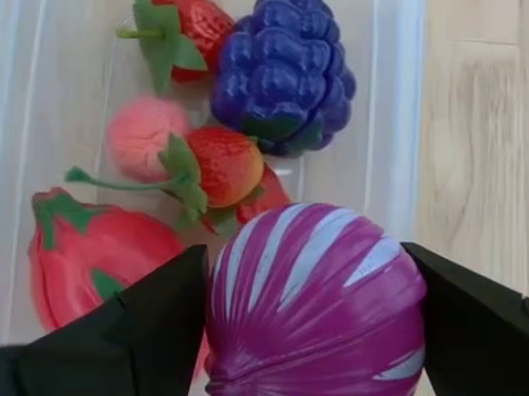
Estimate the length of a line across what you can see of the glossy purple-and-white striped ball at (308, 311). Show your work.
True span ~ 4.4 cm
Opposite edges: (205, 311), (421, 311)
Span in the image = 421 - 205 = 216 px
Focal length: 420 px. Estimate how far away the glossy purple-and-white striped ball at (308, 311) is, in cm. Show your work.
Distance from the camera = focal length * true span / span in the image = 420 * 4.4 / 216 = 8.6 cm
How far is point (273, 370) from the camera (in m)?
0.08
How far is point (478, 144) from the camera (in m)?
0.19
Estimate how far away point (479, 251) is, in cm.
18.8
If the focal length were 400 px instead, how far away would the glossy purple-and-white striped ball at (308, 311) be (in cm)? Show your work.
Distance from the camera = focal length * true span / span in the image = 400 * 4.4 / 216 = 8.1 cm
